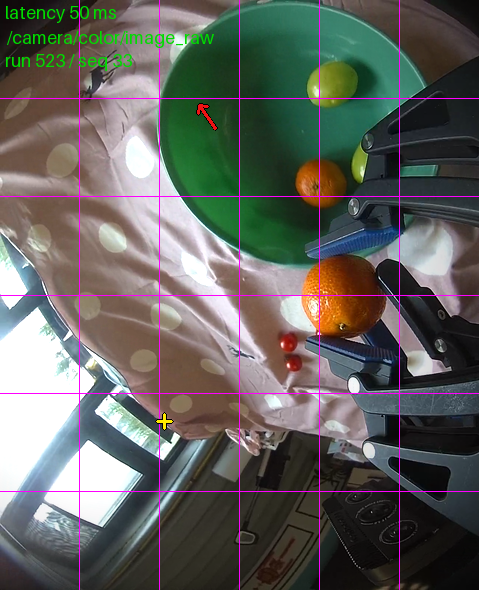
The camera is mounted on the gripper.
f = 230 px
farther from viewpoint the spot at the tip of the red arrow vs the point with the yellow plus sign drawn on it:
the point with the yellow plus sign drawn on it
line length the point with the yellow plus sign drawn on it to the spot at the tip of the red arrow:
29.0 inches
